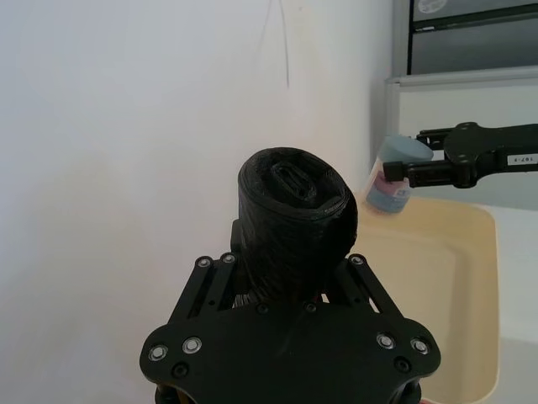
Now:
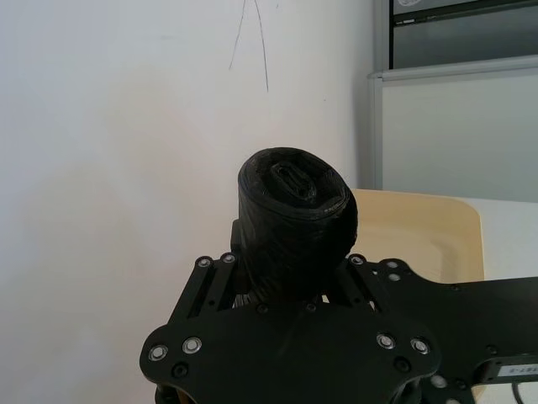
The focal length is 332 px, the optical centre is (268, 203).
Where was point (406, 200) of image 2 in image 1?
[421, 204]
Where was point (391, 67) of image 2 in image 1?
[409, 73]
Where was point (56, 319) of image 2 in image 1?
[82, 294]
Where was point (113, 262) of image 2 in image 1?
[136, 244]
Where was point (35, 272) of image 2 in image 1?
[66, 247]
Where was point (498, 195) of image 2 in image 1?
[515, 205]
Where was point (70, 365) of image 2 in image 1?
[92, 340]
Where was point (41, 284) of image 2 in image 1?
[70, 260]
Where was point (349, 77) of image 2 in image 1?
[366, 82]
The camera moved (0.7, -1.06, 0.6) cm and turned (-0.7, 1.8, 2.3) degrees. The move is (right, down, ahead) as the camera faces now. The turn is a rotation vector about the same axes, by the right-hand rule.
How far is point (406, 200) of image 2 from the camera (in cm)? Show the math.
In image 1: (421, 204)
Lens distortion: small
Corrected for the turn = (421, 204) rotated by (0.7, -1.8, -2.3) degrees = (408, 194)
Parallax in y = 194 - 200 = -6 px, too small to triangulate
Depth ≈ 59.4 cm
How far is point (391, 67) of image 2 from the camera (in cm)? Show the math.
In image 1: (409, 73)
Lens distortion: small
Corrected for the turn = (409, 73) rotated by (0.7, -1.8, -2.3) degrees = (392, 65)
Parallax in y = 65 - 67 = -2 px, too small to triangulate
Depth ≈ 123.8 cm
